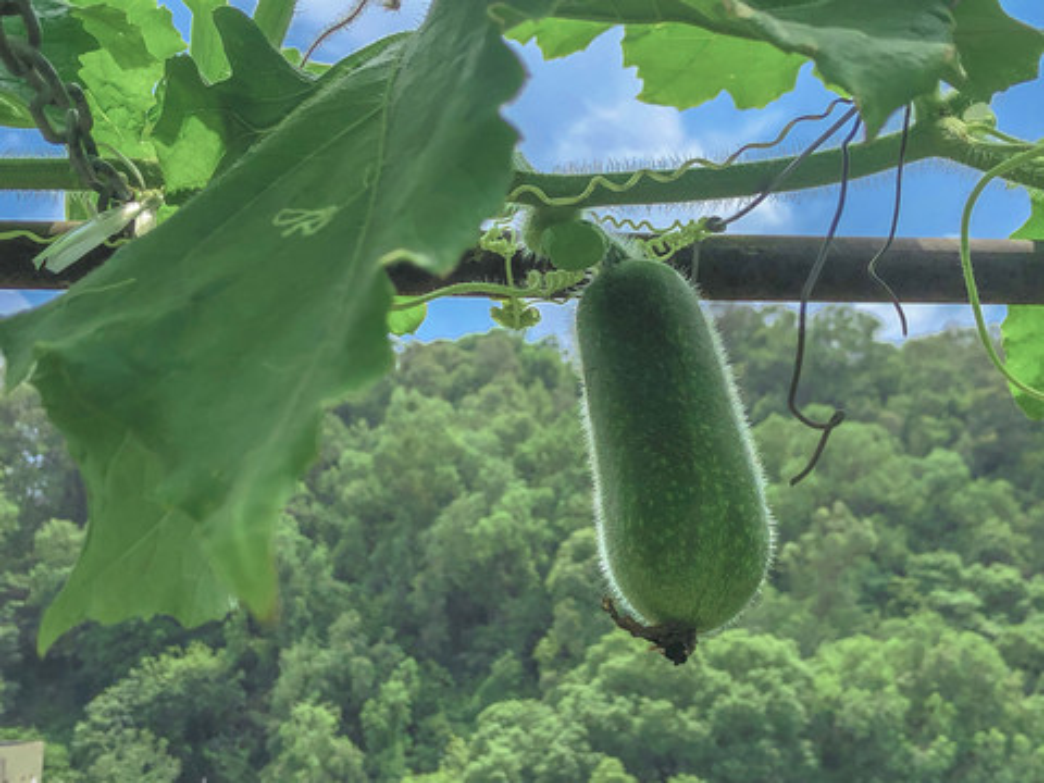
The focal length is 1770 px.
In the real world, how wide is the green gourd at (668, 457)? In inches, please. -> Around 2.4 inches, I'd say.
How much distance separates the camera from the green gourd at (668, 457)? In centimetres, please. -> Roughly 68.0 centimetres from the viewpoint.
